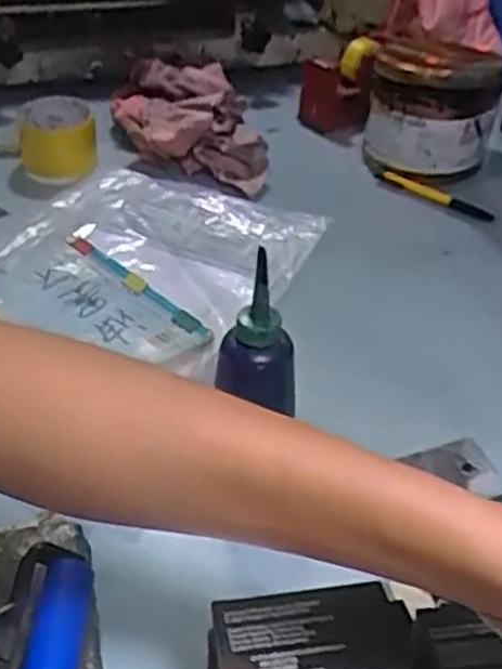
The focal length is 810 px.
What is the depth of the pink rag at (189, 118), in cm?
96.4
